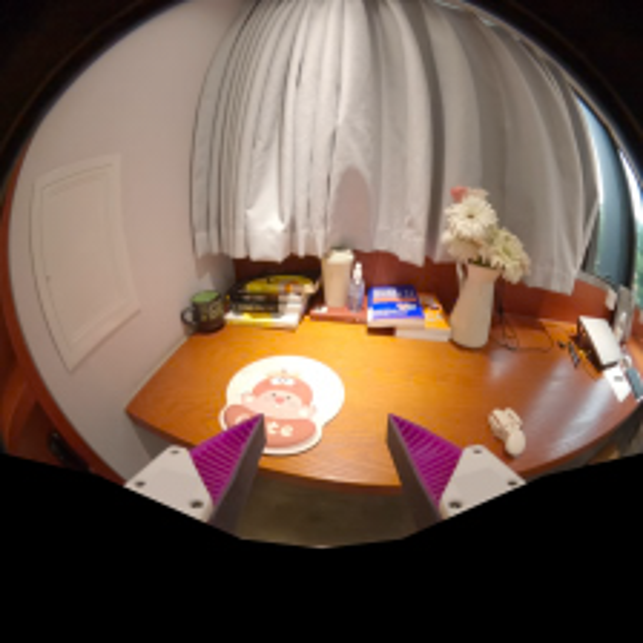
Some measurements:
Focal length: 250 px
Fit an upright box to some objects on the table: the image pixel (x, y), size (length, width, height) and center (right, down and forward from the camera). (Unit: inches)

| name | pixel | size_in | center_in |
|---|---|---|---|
| pink cartoon mouse pad | [294, 397] | [8.8, 8.6, 0.7] | [-3.1, 5.3, 17.9] |

